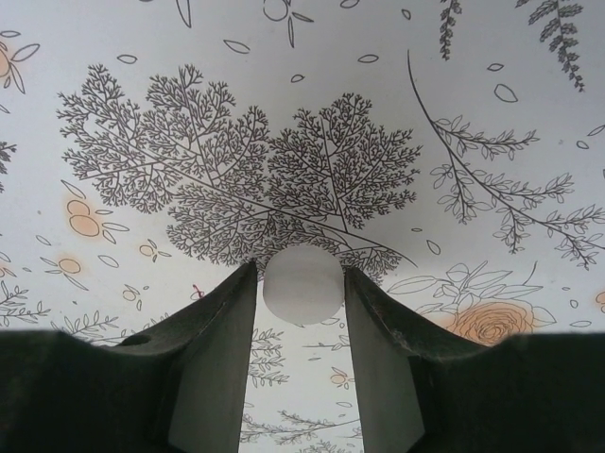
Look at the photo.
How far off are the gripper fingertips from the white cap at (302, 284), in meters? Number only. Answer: 0.006
